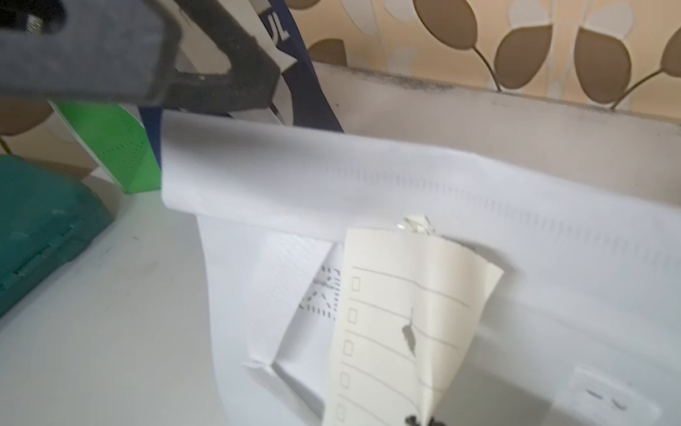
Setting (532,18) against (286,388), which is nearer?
(286,388)

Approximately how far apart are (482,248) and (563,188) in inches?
1.10

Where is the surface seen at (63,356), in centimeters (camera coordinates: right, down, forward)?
(-25.3, 12.8, 41.6)

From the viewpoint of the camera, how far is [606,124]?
43.0 centimetres

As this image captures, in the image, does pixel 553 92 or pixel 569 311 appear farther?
pixel 553 92

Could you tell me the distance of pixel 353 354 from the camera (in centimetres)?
12.4

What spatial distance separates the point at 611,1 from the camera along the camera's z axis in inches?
15.67

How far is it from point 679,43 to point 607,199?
18.95 inches

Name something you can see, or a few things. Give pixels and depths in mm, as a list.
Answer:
- plain white bag (633,282): 79 mm

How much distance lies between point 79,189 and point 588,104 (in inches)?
25.23

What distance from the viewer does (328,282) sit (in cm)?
14.6

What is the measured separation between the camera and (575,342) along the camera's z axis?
0.312 feet

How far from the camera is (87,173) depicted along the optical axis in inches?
25.63

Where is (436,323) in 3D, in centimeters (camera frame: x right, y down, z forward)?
(2.6, 2.7, 9.7)

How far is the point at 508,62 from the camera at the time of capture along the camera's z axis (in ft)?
1.674

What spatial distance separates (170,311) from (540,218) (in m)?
0.402

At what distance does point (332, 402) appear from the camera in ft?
0.426
